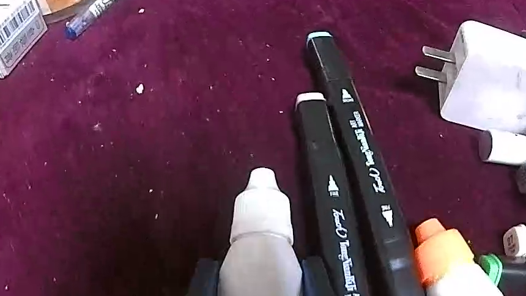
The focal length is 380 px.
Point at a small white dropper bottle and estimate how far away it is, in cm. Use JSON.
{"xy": [259, 259], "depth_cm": 10.7}
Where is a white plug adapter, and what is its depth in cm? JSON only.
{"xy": [498, 87], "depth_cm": 13.5}
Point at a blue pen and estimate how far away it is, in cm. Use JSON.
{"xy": [103, 5], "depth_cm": 20.9}
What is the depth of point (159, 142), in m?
0.158
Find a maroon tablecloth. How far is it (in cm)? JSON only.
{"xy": [167, 148], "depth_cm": 15.6}
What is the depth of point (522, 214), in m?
0.136
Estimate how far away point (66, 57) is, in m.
0.191
